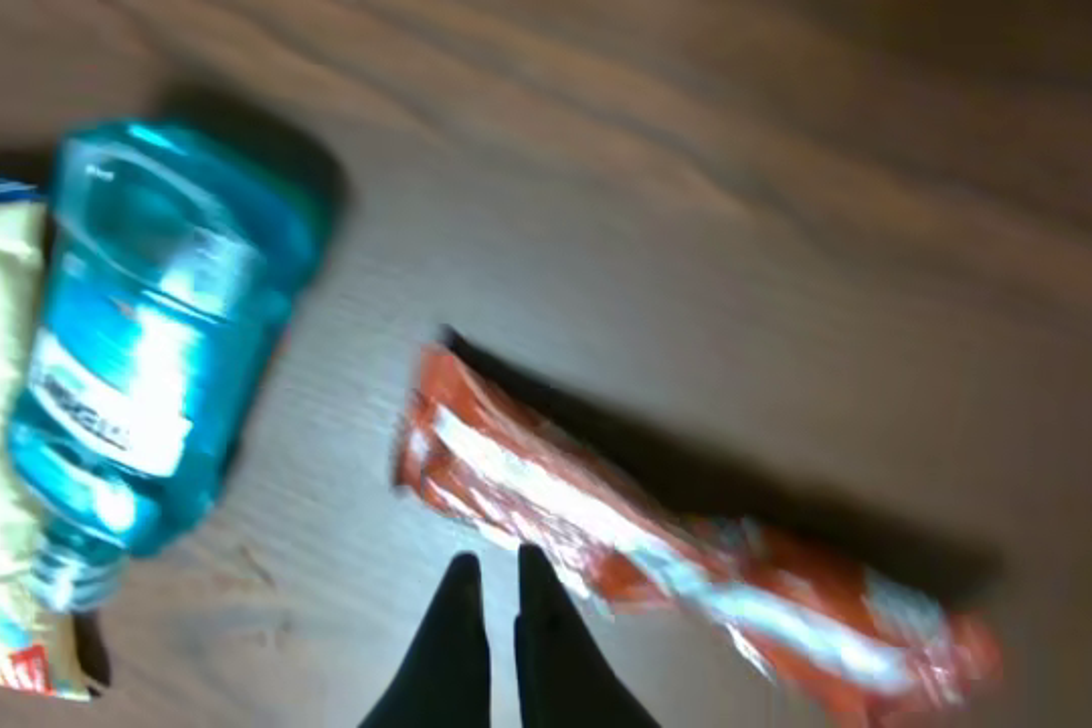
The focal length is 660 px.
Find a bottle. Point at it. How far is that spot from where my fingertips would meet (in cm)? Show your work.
Where the fingertips would meet: pixel (478, 602), depth ~ 9.5 cm
Bottle: pixel (191, 231), depth ~ 17.7 cm
Ahead = object depth - fingertip depth = 17.7 - 9.5 = 8.2 cm
Right of the fingertips ~ -7.8 cm
Down from the fingertips ~ -7.0 cm
Total distance = sqrt(ahead**2 + right**2 + down**2) = sqrt(8.2**2 + (-7.8)**2 + (-7.0)**2) = 13.3 cm
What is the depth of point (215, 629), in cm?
27.0
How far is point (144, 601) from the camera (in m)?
0.28
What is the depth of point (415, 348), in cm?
21.1
